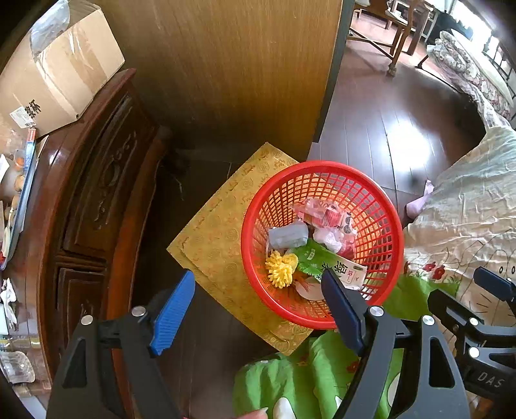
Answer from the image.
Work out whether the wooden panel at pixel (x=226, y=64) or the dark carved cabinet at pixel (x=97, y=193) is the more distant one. I'd go with the wooden panel.
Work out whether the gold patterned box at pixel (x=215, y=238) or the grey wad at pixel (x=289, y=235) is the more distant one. I'd go with the gold patterned box.
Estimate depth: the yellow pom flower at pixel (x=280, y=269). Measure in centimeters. About 27.8cm from the camera.
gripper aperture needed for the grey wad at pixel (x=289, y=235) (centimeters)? About 3.7cm.
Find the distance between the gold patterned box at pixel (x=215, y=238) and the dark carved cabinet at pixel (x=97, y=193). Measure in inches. Estimated: 10.5in.
